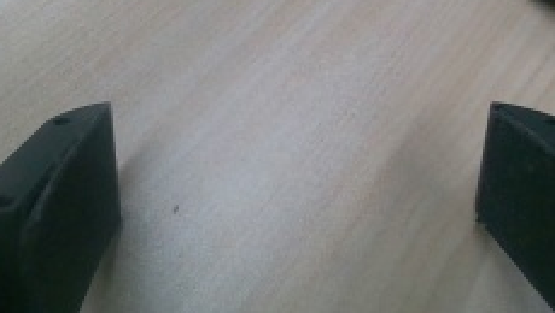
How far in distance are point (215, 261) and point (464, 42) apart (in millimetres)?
80

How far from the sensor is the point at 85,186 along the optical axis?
77mm

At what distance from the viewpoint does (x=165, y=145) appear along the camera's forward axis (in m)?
0.11

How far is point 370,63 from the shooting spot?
4.93 inches

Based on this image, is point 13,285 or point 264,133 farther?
point 264,133

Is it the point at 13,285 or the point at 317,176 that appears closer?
the point at 13,285

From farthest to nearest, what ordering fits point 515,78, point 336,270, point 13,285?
1. point 515,78
2. point 336,270
3. point 13,285

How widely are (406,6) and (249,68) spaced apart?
0.149ft

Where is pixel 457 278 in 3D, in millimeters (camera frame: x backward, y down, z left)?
(-107, 23, -35)

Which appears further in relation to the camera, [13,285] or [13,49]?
[13,49]

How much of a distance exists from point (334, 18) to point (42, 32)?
72 millimetres

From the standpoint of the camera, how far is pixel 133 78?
0.12m

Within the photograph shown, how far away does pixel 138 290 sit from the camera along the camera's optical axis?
10.1 cm

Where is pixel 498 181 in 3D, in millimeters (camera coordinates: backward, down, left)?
(-90, 4, -37)

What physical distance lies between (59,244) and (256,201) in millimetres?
47

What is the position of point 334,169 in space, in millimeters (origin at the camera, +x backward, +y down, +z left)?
(-114, 3, -12)

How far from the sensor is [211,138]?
0.11 meters

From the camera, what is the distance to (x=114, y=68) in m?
0.12

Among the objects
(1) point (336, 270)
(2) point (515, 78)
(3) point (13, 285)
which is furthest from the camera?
(2) point (515, 78)

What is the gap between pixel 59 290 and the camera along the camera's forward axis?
7.0 centimetres

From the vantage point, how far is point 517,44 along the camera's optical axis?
13.1 cm
